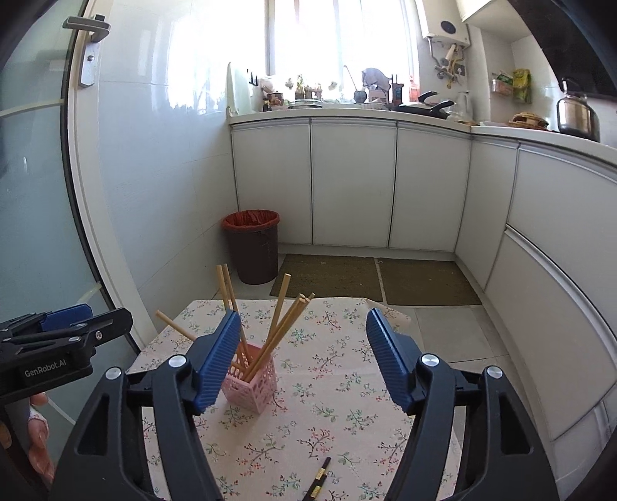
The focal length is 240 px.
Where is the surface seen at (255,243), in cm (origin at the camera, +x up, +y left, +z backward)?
(4.7, 20.7, -100.3)

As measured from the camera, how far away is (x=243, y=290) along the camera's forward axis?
1.07 meters

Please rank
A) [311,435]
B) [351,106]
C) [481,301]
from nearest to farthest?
[311,435], [481,301], [351,106]

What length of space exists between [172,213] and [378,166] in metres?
0.89

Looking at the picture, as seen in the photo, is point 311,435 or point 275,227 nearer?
point 311,435

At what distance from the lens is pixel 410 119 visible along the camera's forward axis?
0.88 metres

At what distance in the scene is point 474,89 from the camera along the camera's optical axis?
98.6 cm

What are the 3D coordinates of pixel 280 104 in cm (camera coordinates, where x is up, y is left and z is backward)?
(104.8, 16.8, -141.0)

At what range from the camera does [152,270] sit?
63.6 centimetres

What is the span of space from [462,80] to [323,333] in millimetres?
1856

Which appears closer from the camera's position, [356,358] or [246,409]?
[246,409]

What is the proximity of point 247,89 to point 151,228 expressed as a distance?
102.2 cm

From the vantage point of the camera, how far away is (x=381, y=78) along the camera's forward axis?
1.06 meters

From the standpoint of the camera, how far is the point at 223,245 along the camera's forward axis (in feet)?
3.62

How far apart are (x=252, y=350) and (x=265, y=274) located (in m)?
0.77

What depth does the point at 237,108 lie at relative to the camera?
1.00 metres

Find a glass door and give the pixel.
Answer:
[35,192]

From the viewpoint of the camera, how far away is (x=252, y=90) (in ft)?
3.94
